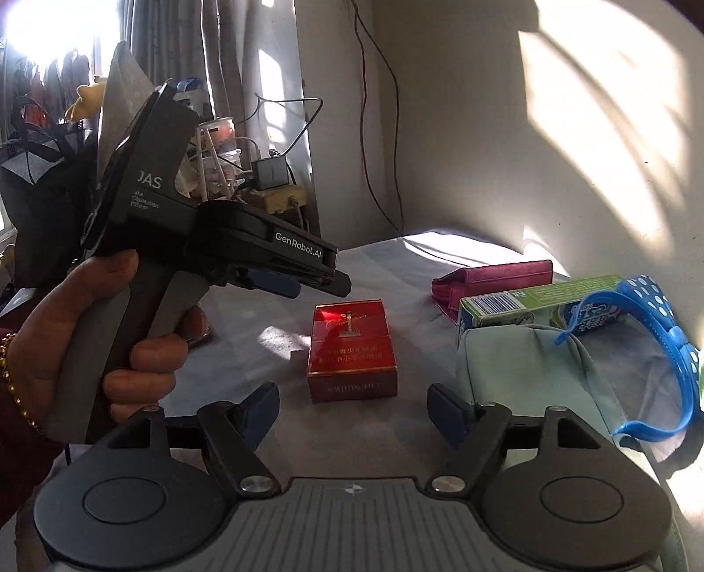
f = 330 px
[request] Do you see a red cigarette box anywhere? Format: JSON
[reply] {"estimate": true}
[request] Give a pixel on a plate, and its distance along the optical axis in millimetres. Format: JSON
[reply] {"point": null, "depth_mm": null}
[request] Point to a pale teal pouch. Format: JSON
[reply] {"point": [541, 383]}
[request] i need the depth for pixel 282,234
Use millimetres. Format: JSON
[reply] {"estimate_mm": 155}
